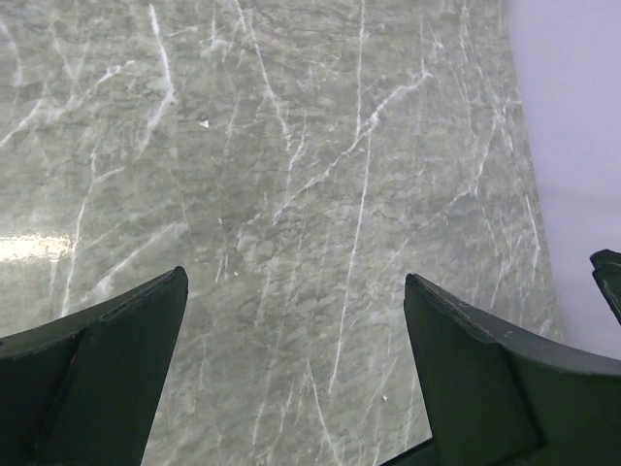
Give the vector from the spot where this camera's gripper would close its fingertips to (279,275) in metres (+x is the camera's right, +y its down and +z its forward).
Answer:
(-0.026, 0.026, 0.267)

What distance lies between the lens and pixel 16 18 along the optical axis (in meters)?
0.32

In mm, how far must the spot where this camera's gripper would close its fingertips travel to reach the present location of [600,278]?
198

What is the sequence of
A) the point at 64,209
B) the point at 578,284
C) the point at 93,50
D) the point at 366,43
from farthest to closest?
the point at 578,284 → the point at 366,43 → the point at 93,50 → the point at 64,209

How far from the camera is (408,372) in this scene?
49.1 centimetres

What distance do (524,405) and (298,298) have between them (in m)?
0.36

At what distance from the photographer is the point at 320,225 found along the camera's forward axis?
0.45m

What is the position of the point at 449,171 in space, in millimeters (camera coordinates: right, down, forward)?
(214, -97, 576)

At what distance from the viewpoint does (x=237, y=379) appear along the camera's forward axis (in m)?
0.38

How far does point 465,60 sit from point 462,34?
4.6 centimetres

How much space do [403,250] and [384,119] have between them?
18.1 centimetres

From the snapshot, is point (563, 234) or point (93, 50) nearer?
point (93, 50)

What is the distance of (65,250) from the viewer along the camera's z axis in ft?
1.05

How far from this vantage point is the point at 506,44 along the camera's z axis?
27.46 inches

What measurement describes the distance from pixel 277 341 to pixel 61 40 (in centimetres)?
35.0

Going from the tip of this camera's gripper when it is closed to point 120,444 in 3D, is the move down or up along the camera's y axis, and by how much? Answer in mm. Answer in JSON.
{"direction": "down", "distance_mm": 37}

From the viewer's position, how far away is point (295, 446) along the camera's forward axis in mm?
403

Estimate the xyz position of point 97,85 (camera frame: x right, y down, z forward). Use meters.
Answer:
(-0.195, -0.138, 0.347)

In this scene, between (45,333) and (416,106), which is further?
(416,106)

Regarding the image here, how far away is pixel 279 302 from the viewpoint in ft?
1.35

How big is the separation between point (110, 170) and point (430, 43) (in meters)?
0.51

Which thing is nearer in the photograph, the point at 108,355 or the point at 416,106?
the point at 108,355

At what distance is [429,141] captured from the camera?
56.0 centimetres

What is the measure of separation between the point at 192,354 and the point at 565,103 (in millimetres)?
724

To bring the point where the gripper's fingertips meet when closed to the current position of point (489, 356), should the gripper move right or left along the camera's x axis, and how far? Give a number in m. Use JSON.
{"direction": "right", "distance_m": 0.044}

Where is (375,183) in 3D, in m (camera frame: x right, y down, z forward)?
(0.086, -0.067, 0.498)

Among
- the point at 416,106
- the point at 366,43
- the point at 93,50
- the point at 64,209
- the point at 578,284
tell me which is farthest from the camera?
the point at 578,284
